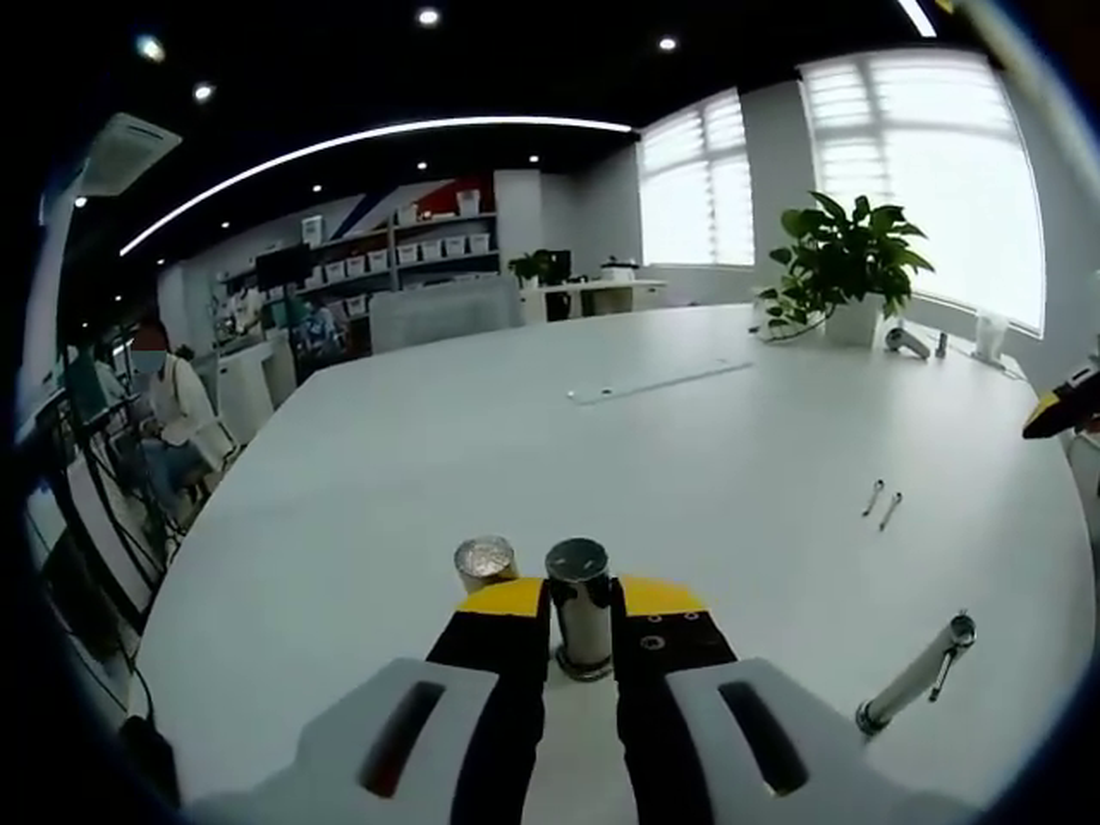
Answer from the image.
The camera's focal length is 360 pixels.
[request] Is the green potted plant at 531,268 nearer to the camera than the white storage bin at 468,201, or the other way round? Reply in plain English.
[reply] Between the white storage bin at 468,201 and the green potted plant at 531,268, the one more in the foreground is the green potted plant.
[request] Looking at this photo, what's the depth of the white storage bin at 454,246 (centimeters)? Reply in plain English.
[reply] In this image, the depth of the white storage bin at 454,246 is roughly 441.0 centimeters.
